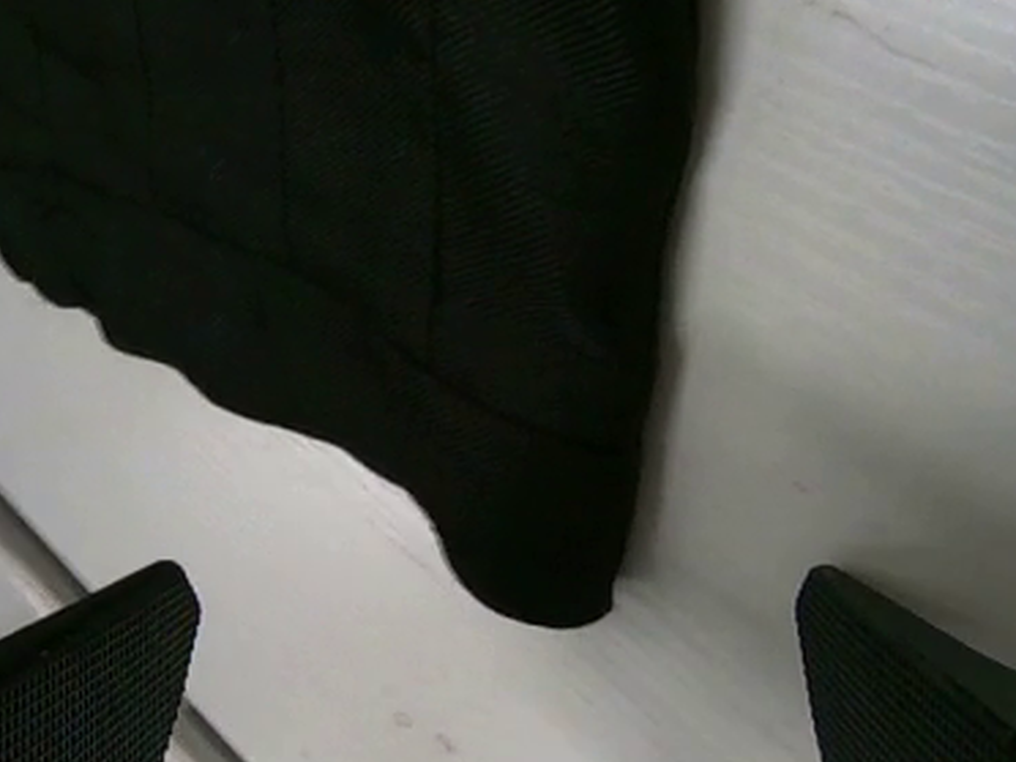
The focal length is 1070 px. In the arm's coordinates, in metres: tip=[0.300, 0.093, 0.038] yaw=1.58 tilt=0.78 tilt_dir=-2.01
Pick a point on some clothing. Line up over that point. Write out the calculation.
Clothing: at (304, 83)
Going straight down, the gripper lands at: (591, 520)
Offset right in the picture ~ -0.060 m
Offset up in the picture ~ 0.055 m
Picture right, in the arm's axes = (cos(yaw), sin(yaw)) = (cos(1.58), sin(1.58)) = (-0.009, 1.000)
Picture up, in the arm's axes = (-sin(yaw), cos(yaw)) = (-1.000, -0.009)
Move = offset right * picture right + offset up * picture up = -0.060 * (-0.009, 1.000) + 0.055 * (-1.000, -0.009) = (-0.054, -0.060) m
Target = tip + move = (0.300, 0.093) + (-0.054, -0.060) = (0.246, 0.033) m
Distance to move = sqrt((-0.054)**2 + (-0.060)**2) = 0.081 m
Lined up to begin with (within 0.02 m)? 0.081 >= 0.02, so no
